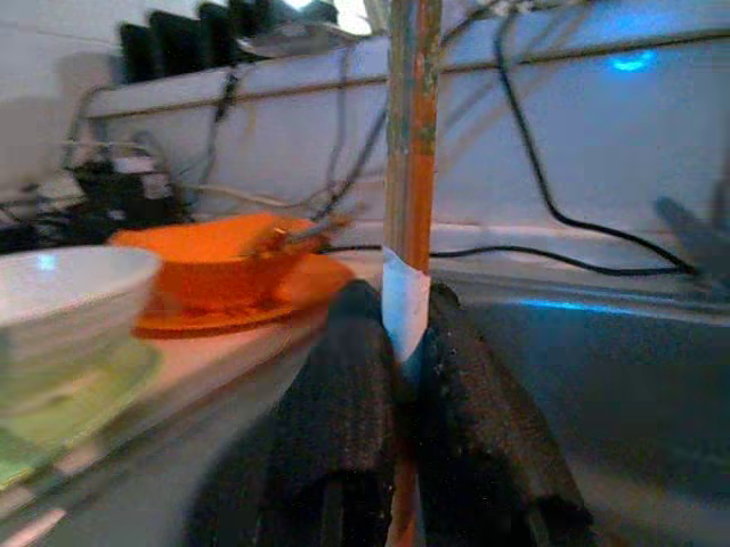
**Question:** Find the distance between the spot at column 434, row 26 and the camera.
**Answer:** ~7.1 centimeters

**Question:** Depth reading at the chopstick at column 410, row 149?
**Answer:** ~7.2 centimeters

**Question:** What's the distance from my viewpoint to the spot at column 414, row 55?
**Answer:** ~7.1 centimeters

**Question:** Measure the chopstick at column 410, row 149 to the spot at column 63, row 214, straight line.
**Answer:** ~73.8 centimeters

**Question:** Determine whether the spot at column 122, row 327 is located at a distance greater than 44 centimeters from the camera. True or false?
**Answer:** False

**Question:** what is distance of the spot at column 235, row 103 to the camera
**Answer:** ~61.5 centimeters

**Question:** Does the camera see the spot at column 179, row 313 from a shorter distance than the spot at column 331, row 171? True or false?
**Answer:** True

**Question:** In this picture, how far from the camera is the spot at column 63, row 214?
**Answer:** ~65.6 centimeters

